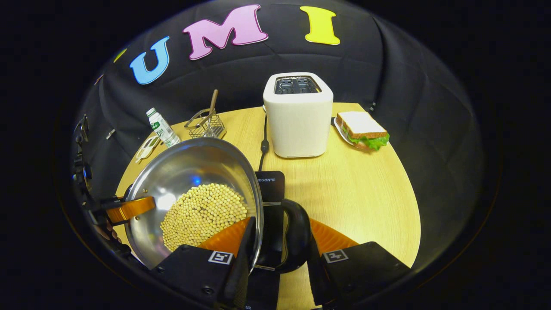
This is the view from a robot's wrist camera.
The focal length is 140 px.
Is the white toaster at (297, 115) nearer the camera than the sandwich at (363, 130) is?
Yes
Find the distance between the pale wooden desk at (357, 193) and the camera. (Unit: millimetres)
224 millimetres
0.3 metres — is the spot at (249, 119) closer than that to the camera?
No
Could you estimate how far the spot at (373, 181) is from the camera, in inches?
9.1 inches
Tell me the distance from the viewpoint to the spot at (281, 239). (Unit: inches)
6.2 inches
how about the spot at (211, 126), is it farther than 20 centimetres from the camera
Yes
